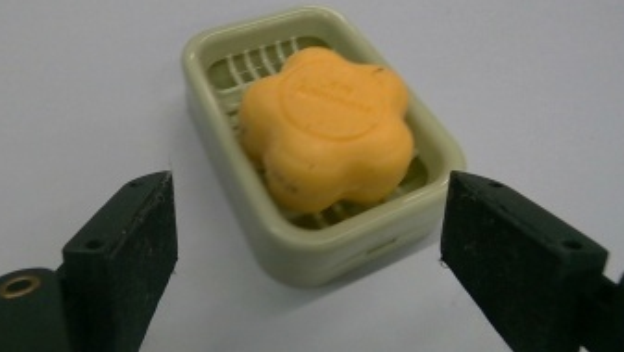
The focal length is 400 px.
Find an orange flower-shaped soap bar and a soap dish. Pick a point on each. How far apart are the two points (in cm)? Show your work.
Orange flower-shaped soap bar: at (324, 132), depth ≈ 12.8 cm
Soap dish: at (312, 247), depth ≈ 13.6 cm
Gap in the image plane ≈ 3.8 cm
Depth gap = 13.6 − 12.8 = 0.8 cm
Total distance = √(gap in the image plane² + depth gap²) = √(3.8² + 0.8²) = 3.9 cm
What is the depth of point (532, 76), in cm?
22.4
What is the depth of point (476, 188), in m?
0.088
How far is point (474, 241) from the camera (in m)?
0.087
